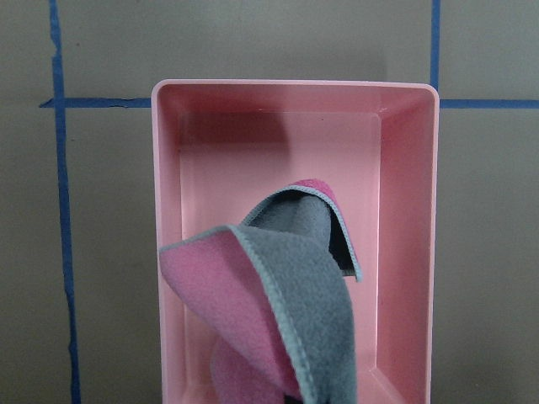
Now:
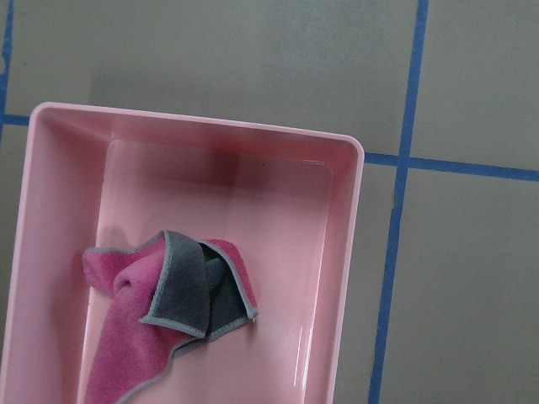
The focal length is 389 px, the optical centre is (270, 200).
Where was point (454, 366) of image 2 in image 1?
[483, 263]
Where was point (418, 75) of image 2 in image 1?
[438, 30]
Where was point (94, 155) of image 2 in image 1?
[167, 128]
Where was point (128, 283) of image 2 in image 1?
moved
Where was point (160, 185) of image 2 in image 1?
[232, 149]
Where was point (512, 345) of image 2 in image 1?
[522, 239]
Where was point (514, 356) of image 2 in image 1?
[524, 247]
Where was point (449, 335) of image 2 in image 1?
[478, 240]
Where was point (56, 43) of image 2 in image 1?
[107, 22]
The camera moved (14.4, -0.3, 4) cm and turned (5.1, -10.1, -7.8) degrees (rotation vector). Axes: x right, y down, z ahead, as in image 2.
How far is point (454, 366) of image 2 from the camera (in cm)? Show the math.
In image 1: (483, 263)
Lens distortion: small
Without the rotation = (483, 263) rotated by (-5.1, 10.1, 7.8) degrees = (574, 347)
Shift in x = 574 - 454 = 120 px
Pixels from centre = 574 - 270 = 304 px
Depth = (focal length * move right - pixels from centre * move ahead) / shift = (389 * 14.4 - 304 * 4) / 120 = (5601.6 - 1216) / 120 = 4385.6 / 120 = 36.5 cm
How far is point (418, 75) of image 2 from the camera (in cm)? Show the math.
In image 1: (438, 30)
Lens distortion: small
Without the rotation = (438, 30) rotated by (-5.1, 10.1, 7.8) degrees = (541, 85)
Shift in x = 541 - 418 = 123 px
Pixels from centre = 541 - 270 = 271 px
Depth = (focal length * move right - pixels from centre * move ahead) / shift = (389 * 14.4 - 271 * 4) / 123 = (5601.6 - 1084) / 123 = 4517.6 / 123 = 36.7 cm
